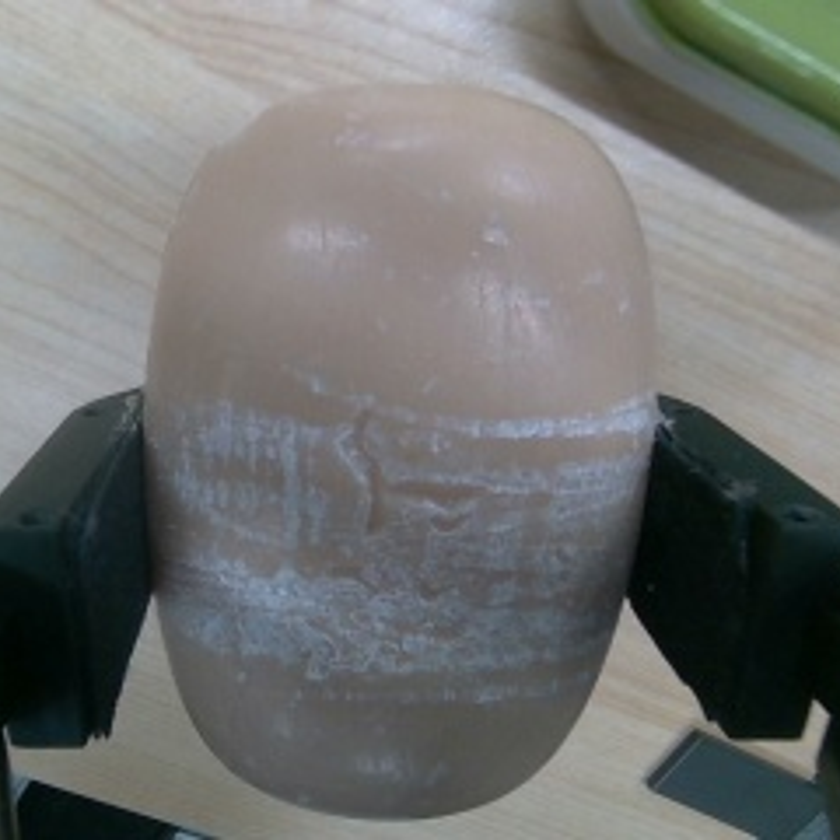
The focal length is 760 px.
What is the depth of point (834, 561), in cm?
6.9
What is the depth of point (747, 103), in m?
0.114
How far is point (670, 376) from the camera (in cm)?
15.0
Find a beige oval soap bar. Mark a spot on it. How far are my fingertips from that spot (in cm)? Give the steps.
Where the fingertips would meet: at (398, 463), depth ~ 11.2 cm
Beige oval soap bar: at (397, 421), depth ~ 6.9 cm
Forward = object depth - fingertip depth = 6.9 - 11.2 = -4.3 cm
Right of the fingertips ~ -0.3 cm
Down from the fingertips ~ -0.6 cm
Distance = sqrt(forward**2 + right**2 + down**2) = sqrt((-4.3)**2 + (-0.3)**2 + (-0.6)**2) = 4.4 cm
